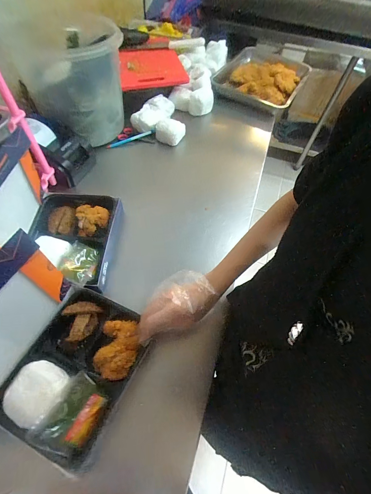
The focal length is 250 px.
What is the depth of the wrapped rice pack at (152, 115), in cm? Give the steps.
Edge pixels: (132, 126), (171, 101)
Actual size ≈ 14.7 cm
Size in pixels = sqrt((171 - 132)^2 + (126 - 101)^2) = 46 px
Distance from the camera = focal length * actual size / size in pixels = 250 * 14.7 / 46 = 79.9 cm
